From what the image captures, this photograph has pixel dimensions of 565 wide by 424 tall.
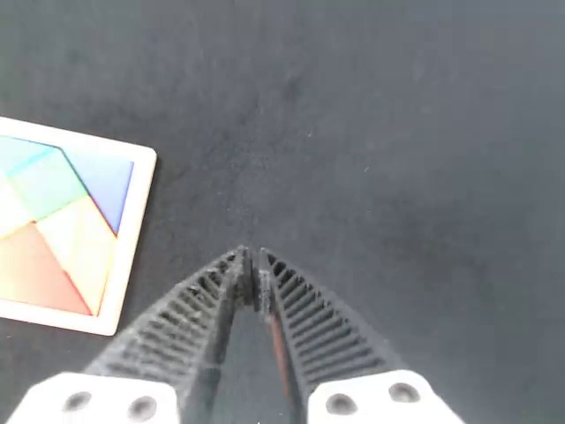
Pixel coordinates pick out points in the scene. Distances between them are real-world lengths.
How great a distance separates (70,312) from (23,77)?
0.528 ft

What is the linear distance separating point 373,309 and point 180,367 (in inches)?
8.36

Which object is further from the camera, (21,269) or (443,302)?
(443,302)

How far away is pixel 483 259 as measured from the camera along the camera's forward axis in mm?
288

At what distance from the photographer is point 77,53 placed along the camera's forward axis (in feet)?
0.915

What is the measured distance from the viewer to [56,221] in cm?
25.7

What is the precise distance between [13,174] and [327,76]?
0.731 feet

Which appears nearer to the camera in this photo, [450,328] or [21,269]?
[21,269]

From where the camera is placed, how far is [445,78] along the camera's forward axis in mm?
307

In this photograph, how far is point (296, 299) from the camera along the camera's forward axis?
0.357 feet

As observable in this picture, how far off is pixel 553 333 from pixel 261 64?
28.5 cm

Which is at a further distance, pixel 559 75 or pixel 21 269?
pixel 559 75

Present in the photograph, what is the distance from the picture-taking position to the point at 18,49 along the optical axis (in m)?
0.275

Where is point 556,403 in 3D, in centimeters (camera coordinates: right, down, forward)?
(19.5, 13.8, 27.8)

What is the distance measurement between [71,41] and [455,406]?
0.361m

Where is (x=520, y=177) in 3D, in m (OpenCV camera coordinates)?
(0.181, -0.021, 0.301)

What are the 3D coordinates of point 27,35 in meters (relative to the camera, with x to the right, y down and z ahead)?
(-0.173, -0.117, 0.277)

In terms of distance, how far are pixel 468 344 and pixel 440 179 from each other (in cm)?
11.7

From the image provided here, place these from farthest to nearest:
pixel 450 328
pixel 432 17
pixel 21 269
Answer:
1. pixel 432 17
2. pixel 450 328
3. pixel 21 269

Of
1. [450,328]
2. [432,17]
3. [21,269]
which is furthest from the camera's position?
[432,17]

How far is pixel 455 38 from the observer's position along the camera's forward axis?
0.313 meters

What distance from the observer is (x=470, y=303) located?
0.282 metres

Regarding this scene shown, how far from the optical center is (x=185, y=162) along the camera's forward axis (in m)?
0.275
